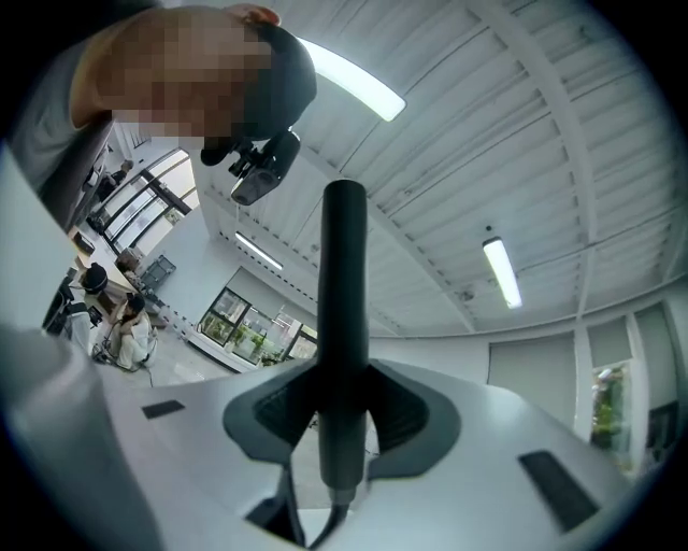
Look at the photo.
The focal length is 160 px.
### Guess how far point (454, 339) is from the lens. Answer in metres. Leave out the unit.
2.815

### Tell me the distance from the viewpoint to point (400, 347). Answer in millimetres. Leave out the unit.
3718

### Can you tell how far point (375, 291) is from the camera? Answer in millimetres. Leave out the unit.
2990

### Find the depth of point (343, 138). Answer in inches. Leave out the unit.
47.0

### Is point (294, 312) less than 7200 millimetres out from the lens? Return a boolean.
True

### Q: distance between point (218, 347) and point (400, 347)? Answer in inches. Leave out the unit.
177.5

